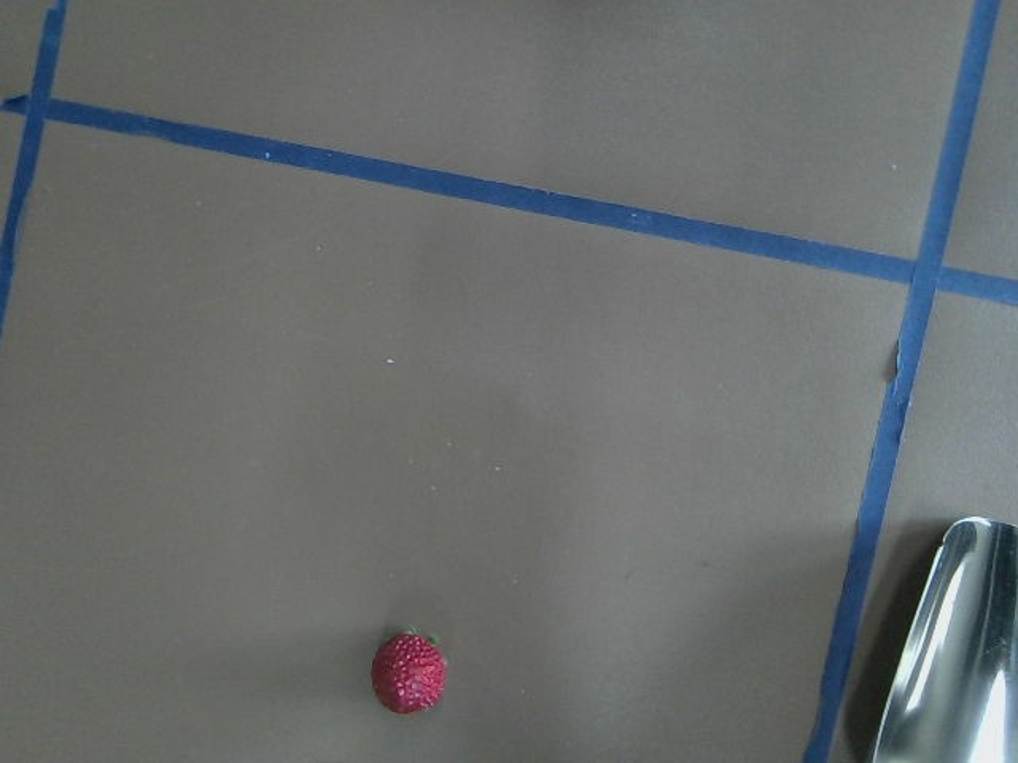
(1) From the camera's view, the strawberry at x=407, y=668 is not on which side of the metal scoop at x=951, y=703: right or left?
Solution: Right
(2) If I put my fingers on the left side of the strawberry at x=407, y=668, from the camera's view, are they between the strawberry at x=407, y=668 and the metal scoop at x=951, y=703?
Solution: No
